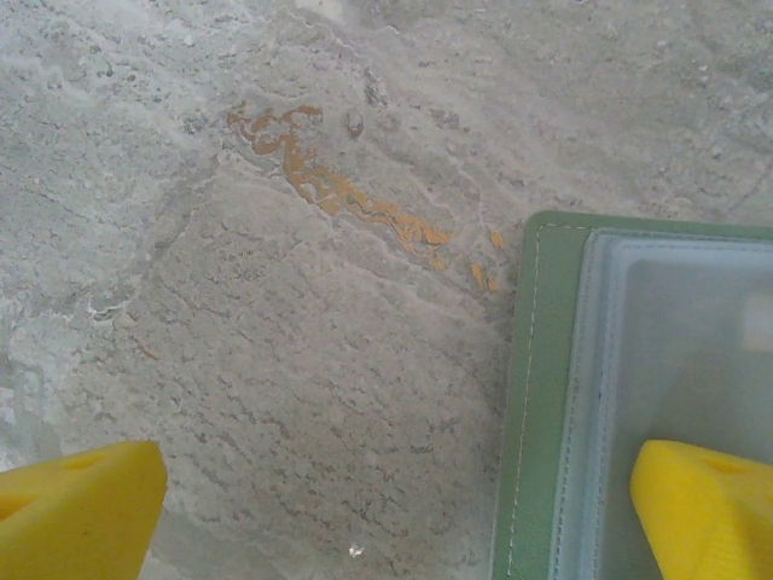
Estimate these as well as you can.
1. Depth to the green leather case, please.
10.5 cm
